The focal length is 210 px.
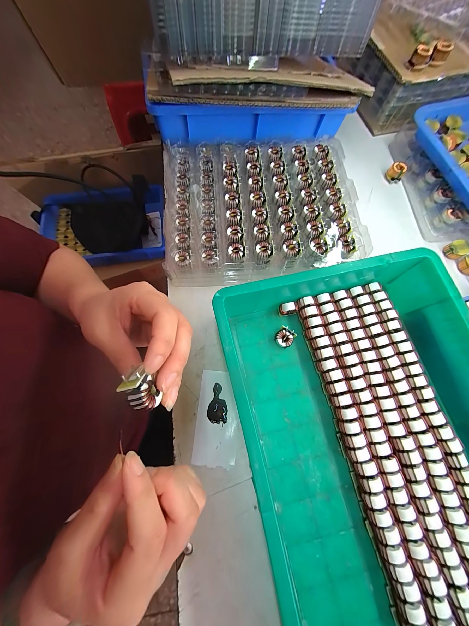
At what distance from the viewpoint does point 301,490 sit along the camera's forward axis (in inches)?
9.96

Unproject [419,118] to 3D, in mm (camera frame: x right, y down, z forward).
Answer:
(347, -365, 390)

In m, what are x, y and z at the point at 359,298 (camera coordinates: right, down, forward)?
(0.181, -0.021, 0.300)

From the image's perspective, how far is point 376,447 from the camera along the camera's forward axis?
9.66 inches

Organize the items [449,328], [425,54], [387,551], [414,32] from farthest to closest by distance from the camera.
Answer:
[414,32] > [425,54] > [449,328] > [387,551]

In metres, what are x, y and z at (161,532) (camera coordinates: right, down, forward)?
(-0.040, 0.118, 0.112)

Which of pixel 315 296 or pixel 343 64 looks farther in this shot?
pixel 343 64

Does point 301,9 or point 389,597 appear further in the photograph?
point 301,9

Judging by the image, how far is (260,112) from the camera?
36.0 cm

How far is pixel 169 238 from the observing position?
313 mm

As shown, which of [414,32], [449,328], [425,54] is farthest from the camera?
[414,32]

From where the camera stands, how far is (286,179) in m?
0.348

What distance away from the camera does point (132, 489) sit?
0.375 ft

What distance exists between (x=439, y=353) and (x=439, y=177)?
326 millimetres

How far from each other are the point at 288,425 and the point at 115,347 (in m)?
0.234

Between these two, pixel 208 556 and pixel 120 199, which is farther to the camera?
pixel 120 199

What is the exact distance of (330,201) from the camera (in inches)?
13.25

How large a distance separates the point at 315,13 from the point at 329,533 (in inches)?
26.57

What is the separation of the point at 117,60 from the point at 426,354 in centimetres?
83.7

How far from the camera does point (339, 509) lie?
0.249 m

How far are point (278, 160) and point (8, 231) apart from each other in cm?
39.0

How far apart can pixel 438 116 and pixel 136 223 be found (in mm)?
748

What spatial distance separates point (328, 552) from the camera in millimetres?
235
